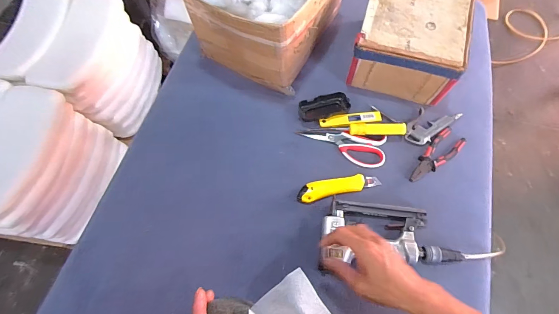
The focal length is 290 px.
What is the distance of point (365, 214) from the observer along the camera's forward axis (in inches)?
21.91

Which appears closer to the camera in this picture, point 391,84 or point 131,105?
point 391,84

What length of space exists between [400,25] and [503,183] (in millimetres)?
1208

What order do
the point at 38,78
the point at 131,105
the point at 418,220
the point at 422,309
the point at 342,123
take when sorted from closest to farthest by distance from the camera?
1. the point at 422,309
2. the point at 418,220
3. the point at 342,123
4. the point at 38,78
5. the point at 131,105

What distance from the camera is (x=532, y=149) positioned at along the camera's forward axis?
1.400 metres

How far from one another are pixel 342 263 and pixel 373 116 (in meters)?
0.356

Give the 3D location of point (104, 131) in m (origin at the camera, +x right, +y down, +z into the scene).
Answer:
(-0.698, -0.103, 1.163)

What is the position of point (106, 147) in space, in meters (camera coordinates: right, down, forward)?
(-0.702, -0.041, 1.182)

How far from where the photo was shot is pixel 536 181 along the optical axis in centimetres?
134.7

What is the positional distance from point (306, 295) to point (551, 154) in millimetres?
1628

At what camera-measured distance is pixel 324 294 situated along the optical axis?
51.2cm

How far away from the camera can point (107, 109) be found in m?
1.186

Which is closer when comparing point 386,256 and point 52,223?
point 386,256

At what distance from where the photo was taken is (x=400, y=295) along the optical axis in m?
0.354

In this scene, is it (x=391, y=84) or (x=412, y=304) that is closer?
(x=412, y=304)

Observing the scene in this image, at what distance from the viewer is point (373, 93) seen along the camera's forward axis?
669mm

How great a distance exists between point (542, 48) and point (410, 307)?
2.048 meters

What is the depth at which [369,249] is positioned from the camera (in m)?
0.373

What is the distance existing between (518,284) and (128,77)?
71.87 inches

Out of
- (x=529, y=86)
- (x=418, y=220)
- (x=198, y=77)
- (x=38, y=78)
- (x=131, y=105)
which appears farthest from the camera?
(x=529, y=86)

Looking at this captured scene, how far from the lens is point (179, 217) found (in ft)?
1.972

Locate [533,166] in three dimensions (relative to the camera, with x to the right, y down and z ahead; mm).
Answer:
(1187, 45, 1362)

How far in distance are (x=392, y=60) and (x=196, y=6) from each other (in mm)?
395
